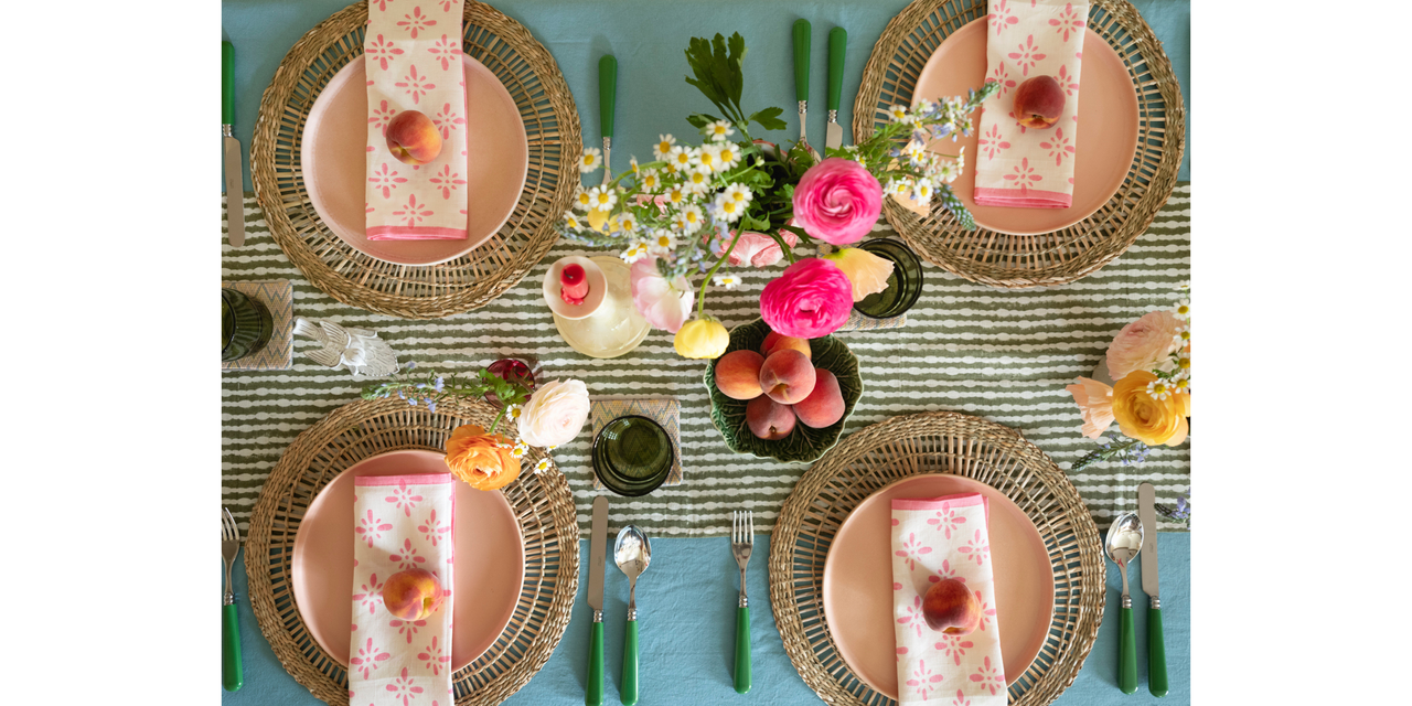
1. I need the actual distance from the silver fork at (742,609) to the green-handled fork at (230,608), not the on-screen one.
585 mm
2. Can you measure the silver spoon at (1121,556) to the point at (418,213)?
885 mm
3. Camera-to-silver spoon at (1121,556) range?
1003 mm
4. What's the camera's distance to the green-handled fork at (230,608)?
1006 mm
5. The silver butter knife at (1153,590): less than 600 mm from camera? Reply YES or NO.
NO
